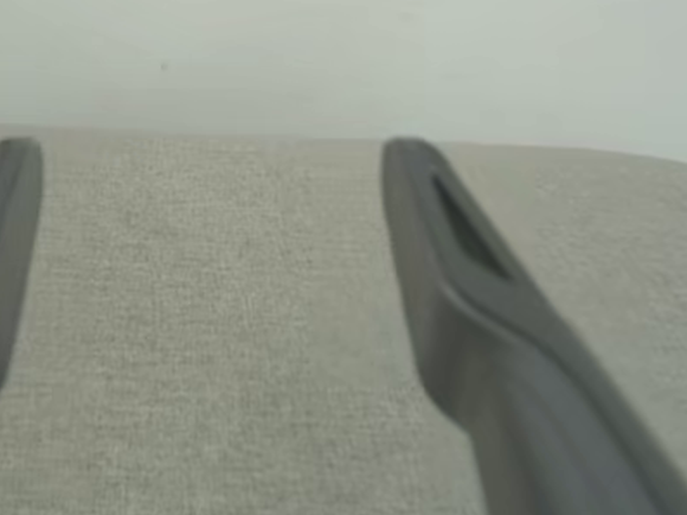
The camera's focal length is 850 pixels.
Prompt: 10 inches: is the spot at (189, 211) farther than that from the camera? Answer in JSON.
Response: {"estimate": true}

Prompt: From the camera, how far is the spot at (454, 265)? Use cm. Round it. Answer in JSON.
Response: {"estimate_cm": 9}

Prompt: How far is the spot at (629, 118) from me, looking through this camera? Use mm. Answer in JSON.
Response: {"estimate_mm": 655}

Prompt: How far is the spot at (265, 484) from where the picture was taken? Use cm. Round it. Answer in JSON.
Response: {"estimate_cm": 25}

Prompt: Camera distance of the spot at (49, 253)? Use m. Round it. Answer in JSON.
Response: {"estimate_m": 0.32}

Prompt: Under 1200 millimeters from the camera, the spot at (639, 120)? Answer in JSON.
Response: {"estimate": true}

